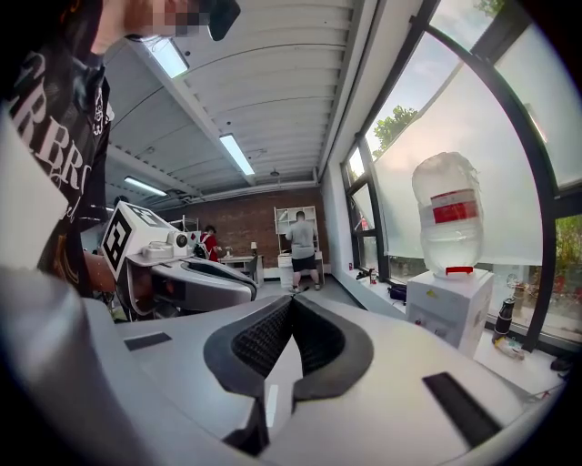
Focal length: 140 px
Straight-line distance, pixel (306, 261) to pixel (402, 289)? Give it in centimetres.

Around 179.6 cm.

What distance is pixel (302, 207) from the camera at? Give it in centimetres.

349.3 cm or so.

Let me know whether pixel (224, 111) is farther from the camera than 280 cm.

No.

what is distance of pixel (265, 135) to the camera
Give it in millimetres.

Roughly 2108 mm from the viewpoint.

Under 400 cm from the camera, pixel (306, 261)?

Yes.

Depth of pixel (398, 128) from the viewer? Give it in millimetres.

I'd say 1034 mm.

